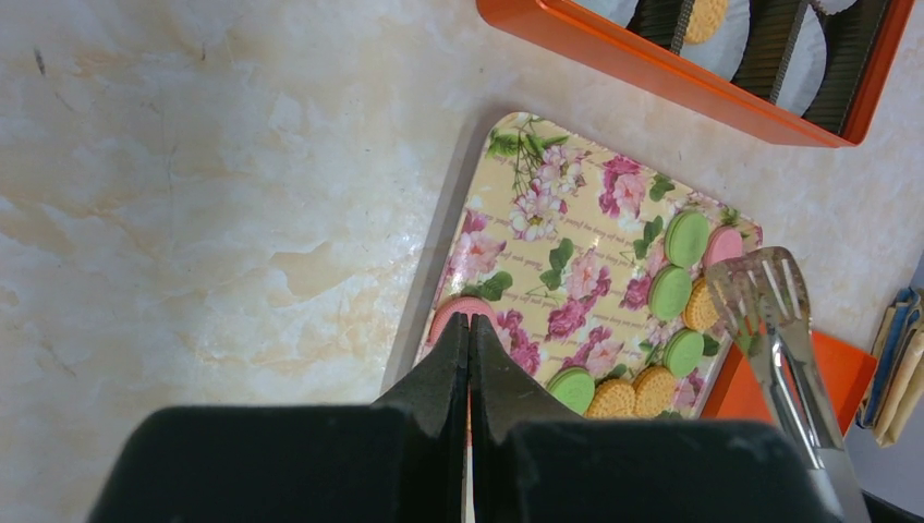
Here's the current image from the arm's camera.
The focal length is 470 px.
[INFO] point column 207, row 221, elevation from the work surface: 0 inches.
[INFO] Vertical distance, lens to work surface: 10 inches.
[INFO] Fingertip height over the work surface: 5 inches.
